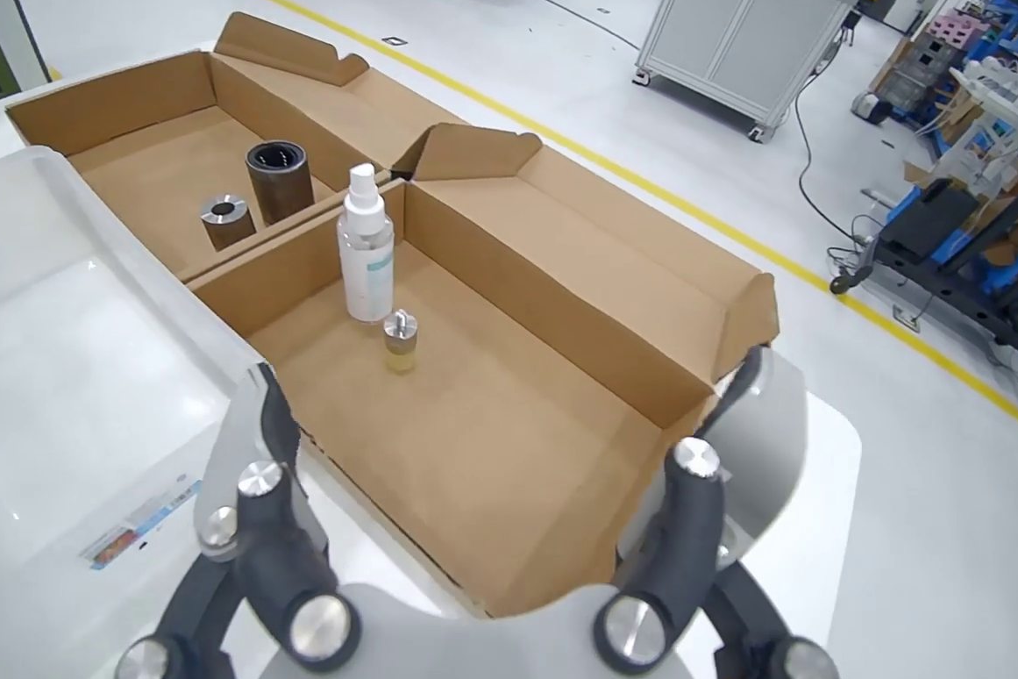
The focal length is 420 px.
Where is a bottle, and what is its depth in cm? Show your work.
Pixel: (366, 255)
Edge pixels: (338, 245), (392, 241)
Apparent size = sqrt((392 - 338)^2 + (245 - 241)^2) = 54 px
Physical size ≈ 3.9 cm
Distance = focal length * physical size / apparent size = 420 * 3.9 / 54 = 30.3 cm
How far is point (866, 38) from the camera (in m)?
5.003
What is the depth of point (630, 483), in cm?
32.6
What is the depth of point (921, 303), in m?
1.733
